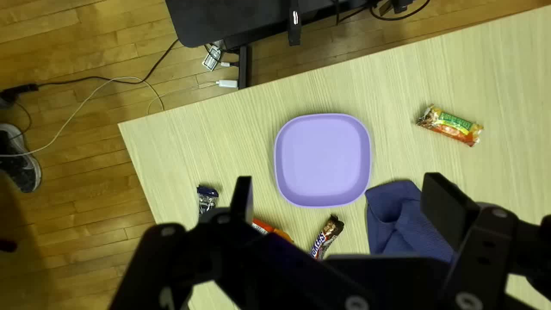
Looking through the camera, the lilac plate at x=322, y=159 is about 62.6 cm away.
Between the blue cloth at x=396, y=222 and the point at x=3, y=158, the distance is 157.3 cm.
The distance between the lens and the blue cloth at x=396, y=222 is 62.1 cm.
Of the point at x=436, y=60 and the point at x=3, y=158, the one nearer the lens is the point at x=436, y=60.
